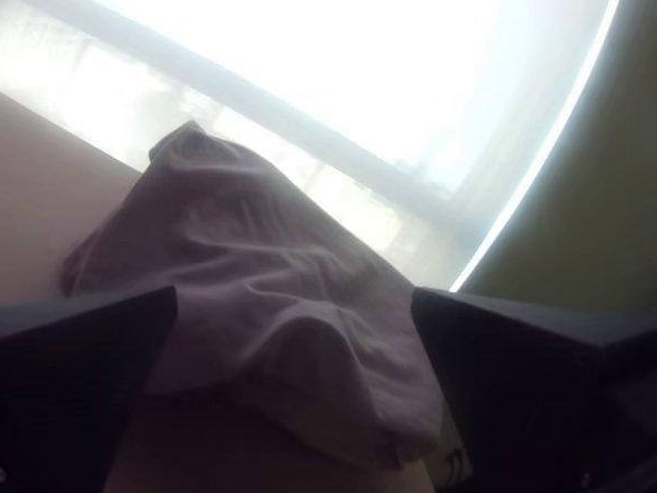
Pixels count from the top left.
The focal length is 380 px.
**Question:** Say whether the grey cloth at [262, 278] is located less than 400 millimetres from the camera that shot this. True or false?
**Answer:** True

**Question:** please estimate depth for point [529, 274]
**Answer:** 849 millimetres

**Question:** Which one is farther, camera-wise: point [387, 481] or point [142, 476]?
**Answer:** Point [387, 481]

**Question:** Need the farther of point [187, 116] and point [341, 262] from the camera.
**Answer:** Point [187, 116]

**Question:** Quick one: depth of point [188, 51]?
**Answer:** 608 millimetres

**Question:** Camera-to-point [83, 187] range?
**Answer:** 374 millimetres

